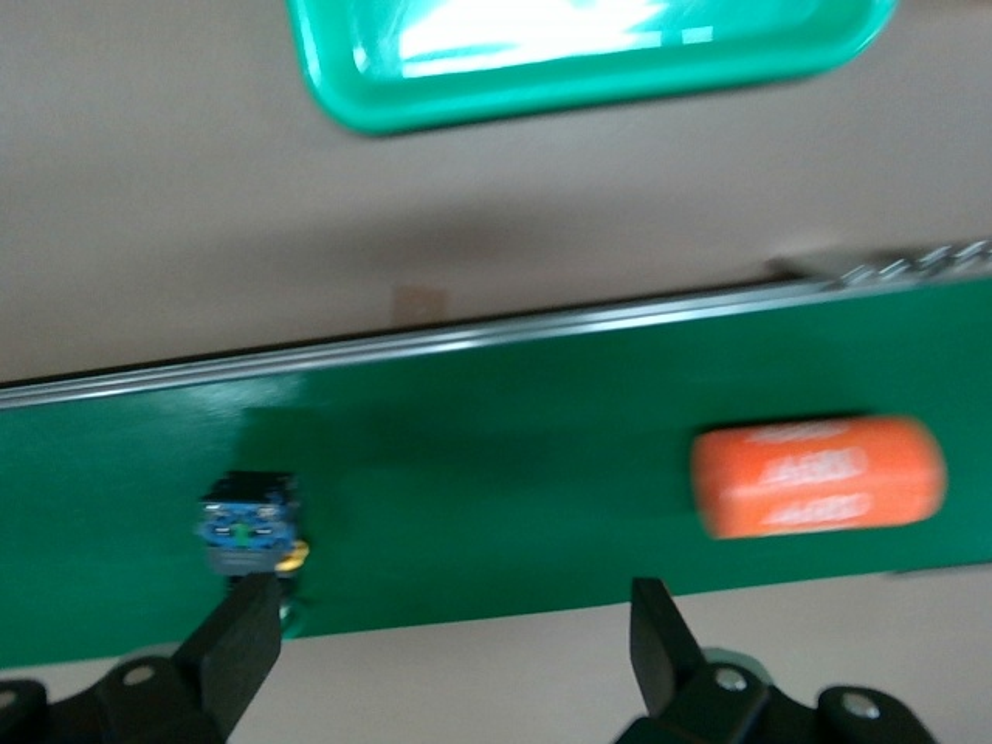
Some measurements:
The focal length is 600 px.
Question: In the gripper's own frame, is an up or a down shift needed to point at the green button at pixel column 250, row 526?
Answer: down

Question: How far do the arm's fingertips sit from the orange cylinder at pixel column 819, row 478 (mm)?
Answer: 171 millimeters

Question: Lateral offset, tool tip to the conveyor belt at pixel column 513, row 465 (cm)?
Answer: 1.8 centimeters to the right

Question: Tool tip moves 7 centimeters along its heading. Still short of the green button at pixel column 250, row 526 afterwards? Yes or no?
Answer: yes

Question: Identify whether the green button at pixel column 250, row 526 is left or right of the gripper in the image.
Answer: left

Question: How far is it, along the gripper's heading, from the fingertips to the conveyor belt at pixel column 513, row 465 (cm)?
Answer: 11.4 centimeters

